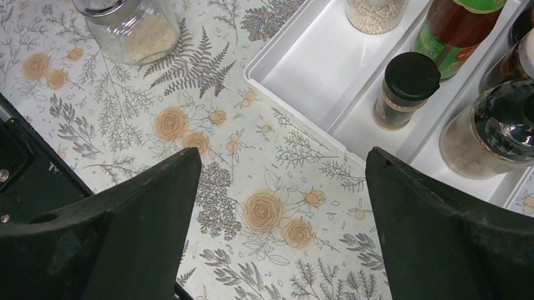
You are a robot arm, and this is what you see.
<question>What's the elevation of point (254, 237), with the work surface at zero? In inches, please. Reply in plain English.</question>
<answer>It's 0.0 in up.</answer>
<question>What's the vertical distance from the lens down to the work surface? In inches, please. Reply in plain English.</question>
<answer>The camera is at 14.4 in.</answer>
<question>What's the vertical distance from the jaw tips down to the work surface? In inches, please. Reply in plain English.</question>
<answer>The drop is 8.7 in.</answer>
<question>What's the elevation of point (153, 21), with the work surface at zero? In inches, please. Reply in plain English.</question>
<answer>Its height is 2.3 in.</answer>
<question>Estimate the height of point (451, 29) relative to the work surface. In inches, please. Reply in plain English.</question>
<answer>Its height is 4.1 in.</answer>
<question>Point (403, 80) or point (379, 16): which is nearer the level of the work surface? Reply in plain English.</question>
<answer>It's point (379, 16).</answer>
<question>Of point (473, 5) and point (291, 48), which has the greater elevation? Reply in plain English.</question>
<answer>Point (473, 5) is higher.</answer>
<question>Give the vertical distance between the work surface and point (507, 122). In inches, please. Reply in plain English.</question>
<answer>It's 4.6 in up.</answer>
